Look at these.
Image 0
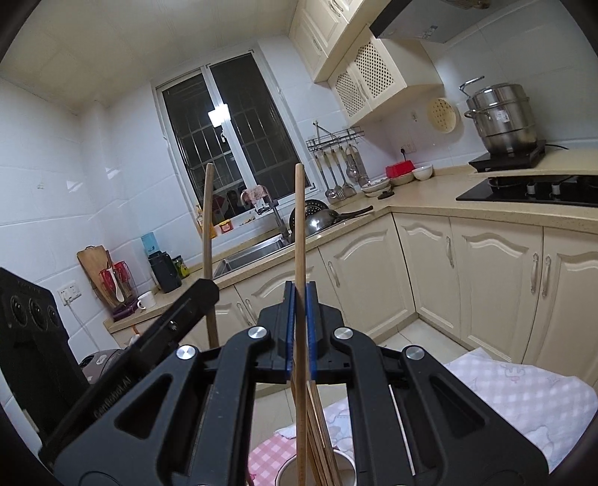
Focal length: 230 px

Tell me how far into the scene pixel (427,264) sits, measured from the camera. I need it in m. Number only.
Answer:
0.99
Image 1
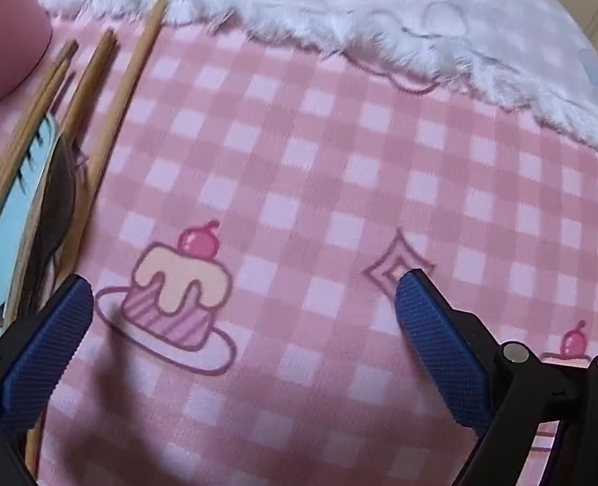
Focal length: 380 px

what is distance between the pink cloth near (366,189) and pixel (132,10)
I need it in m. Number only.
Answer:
0.15
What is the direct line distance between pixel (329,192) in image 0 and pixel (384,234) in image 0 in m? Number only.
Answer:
0.62
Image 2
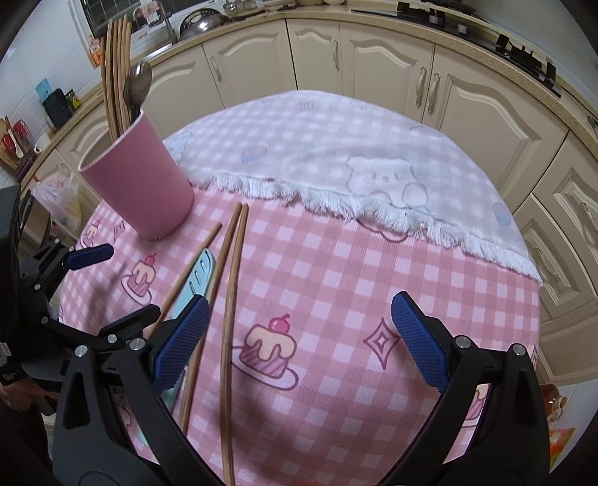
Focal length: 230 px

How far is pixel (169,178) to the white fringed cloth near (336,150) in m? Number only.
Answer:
0.17
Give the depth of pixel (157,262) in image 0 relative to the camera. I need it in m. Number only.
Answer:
1.15
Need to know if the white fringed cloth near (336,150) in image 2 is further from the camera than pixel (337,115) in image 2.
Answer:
No.
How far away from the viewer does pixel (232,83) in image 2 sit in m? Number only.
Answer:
0.95
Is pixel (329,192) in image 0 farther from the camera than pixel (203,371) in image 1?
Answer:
Yes.
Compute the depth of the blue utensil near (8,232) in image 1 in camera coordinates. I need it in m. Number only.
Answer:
0.13
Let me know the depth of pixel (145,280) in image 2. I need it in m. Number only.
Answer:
0.18
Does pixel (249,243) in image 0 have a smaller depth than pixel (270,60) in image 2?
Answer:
No.
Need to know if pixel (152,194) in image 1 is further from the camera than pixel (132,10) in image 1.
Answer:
No.
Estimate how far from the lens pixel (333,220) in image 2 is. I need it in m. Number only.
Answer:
0.19
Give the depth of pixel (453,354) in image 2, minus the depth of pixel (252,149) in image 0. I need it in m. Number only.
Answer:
-1.55
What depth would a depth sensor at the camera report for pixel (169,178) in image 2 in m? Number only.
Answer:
0.19
